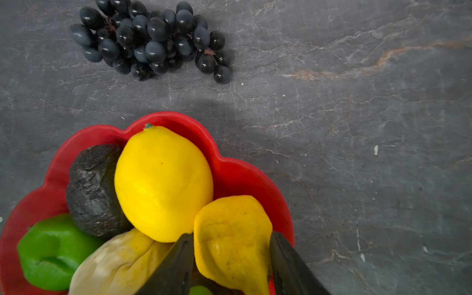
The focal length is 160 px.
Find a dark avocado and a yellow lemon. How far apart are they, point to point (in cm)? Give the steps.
Dark avocado: at (97, 214), depth ≈ 12.5 cm
Yellow lemon: at (233, 224), depth ≈ 9.8 cm
Gap across the image ≈ 10.4 cm
Depth gap = 12.5 - 9.8 = 2.7 cm
Total distance = √(gap across the image² + depth gap²) = √(10.4² + 2.7²) = 10.7 cm
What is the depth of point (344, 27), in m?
0.178
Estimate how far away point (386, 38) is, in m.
0.169
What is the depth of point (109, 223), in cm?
13.0
